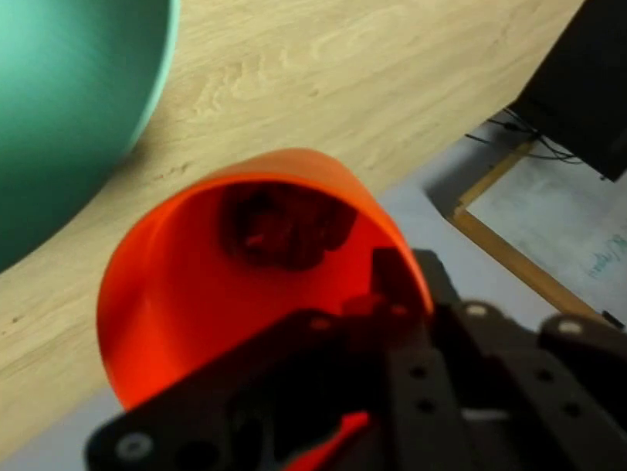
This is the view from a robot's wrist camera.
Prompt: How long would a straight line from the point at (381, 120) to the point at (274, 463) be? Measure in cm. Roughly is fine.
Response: approx. 46 cm

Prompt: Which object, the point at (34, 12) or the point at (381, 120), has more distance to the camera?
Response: the point at (381, 120)

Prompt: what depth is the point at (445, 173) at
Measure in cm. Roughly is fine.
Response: approx. 123 cm

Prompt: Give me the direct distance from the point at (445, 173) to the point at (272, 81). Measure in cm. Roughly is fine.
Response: approx. 93 cm

